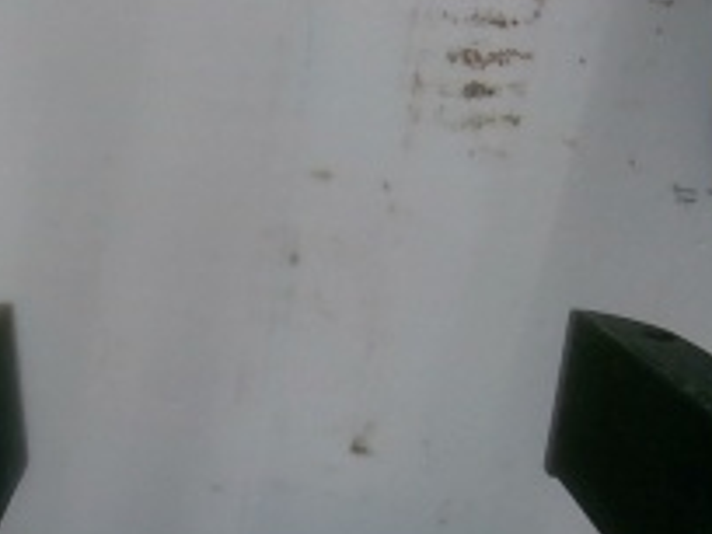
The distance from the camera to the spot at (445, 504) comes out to 29 cm.
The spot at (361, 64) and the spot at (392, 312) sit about 9 cm from each other.
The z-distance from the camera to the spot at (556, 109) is 28 cm.
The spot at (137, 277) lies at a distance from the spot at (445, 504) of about 14 cm.
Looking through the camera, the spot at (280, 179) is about 28 cm away.
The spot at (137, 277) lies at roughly 28 cm from the camera.
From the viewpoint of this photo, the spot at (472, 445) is 29 cm away.
